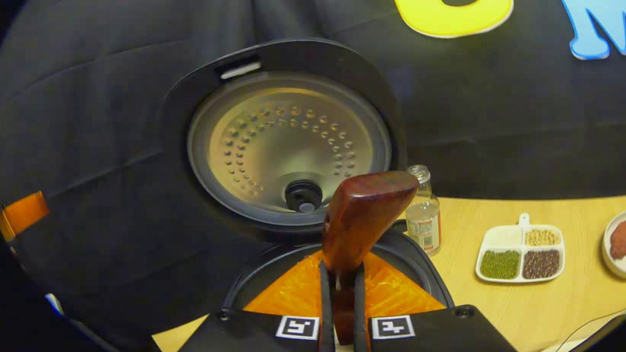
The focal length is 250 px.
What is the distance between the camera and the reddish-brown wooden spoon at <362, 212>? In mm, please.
82 millimetres

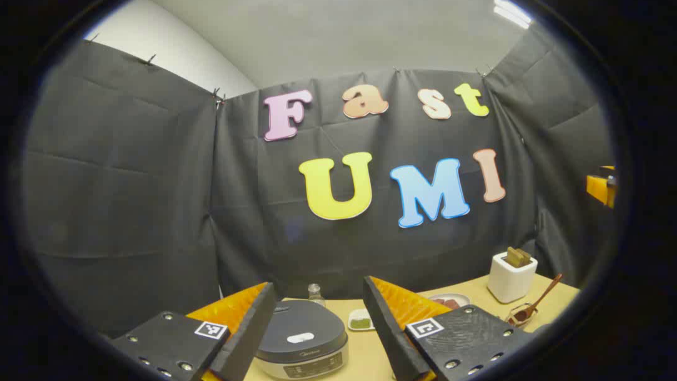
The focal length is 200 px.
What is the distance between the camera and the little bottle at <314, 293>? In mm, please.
578 millimetres

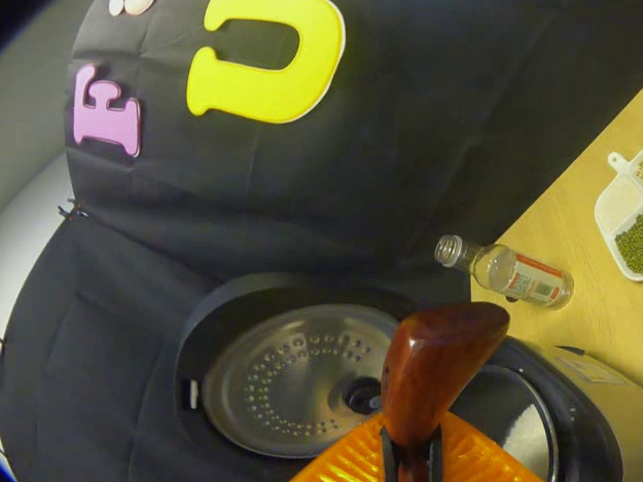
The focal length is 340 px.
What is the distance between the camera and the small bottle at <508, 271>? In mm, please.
326 millimetres

